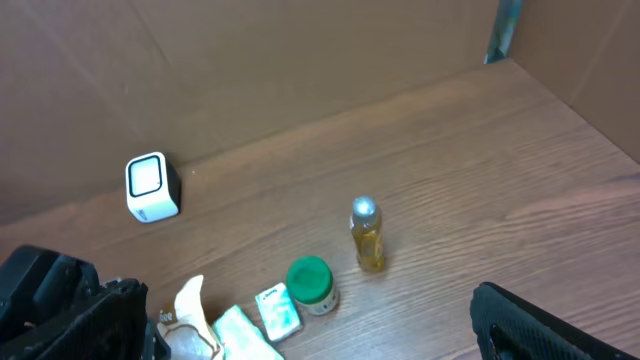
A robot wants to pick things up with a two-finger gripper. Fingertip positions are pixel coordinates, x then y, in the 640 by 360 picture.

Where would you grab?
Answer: [[289, 302], [336, 269]]

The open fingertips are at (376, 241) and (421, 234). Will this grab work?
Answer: No

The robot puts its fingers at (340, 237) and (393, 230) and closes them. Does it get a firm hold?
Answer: No

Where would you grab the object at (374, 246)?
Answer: [[344, 224], [386, 217]]

